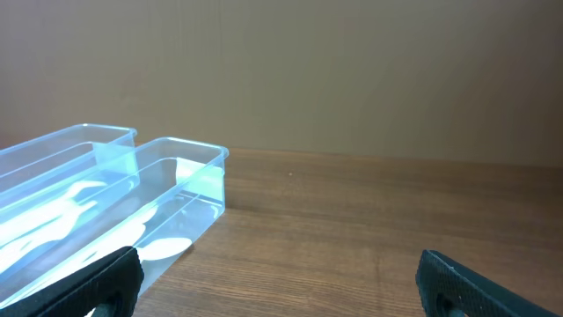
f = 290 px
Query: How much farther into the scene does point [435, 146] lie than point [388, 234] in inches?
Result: About 7.7 inches
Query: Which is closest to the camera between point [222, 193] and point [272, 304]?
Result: Point [272, 304]
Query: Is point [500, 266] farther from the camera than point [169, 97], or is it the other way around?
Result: Point [169, 97]
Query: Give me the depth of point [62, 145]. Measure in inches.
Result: About 18.7 inches
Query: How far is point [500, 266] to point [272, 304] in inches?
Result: About 10.9 inches
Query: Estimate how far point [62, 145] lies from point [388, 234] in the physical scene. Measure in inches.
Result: About 21.1 inches
